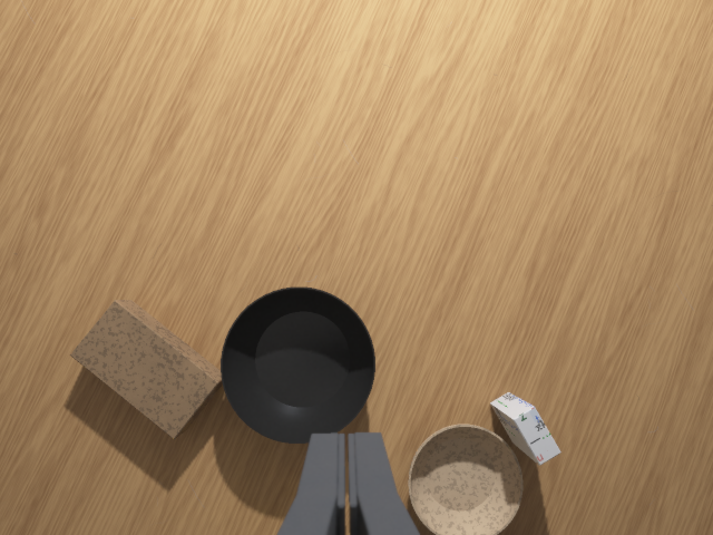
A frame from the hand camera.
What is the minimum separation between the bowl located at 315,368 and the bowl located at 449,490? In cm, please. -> 6.1
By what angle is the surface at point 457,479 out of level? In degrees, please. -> 0
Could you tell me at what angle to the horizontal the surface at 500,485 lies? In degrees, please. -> 39
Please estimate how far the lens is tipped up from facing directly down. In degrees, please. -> 5
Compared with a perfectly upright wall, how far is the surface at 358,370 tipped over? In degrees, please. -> 40
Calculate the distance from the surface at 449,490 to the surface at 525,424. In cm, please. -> 10.1
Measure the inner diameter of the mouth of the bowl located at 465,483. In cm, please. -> 9.1
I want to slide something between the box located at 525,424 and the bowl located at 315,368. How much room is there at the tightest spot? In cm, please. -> 10.8
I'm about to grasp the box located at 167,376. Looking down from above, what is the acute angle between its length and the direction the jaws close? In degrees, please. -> 39
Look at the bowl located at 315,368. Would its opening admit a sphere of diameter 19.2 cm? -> No.
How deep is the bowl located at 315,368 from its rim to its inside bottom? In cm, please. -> 3.4
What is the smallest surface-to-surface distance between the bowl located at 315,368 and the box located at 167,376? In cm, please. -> 0.9
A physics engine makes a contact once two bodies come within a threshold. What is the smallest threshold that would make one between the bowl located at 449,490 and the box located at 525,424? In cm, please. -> 0.7
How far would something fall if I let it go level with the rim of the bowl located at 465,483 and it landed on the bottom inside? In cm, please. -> 2.0
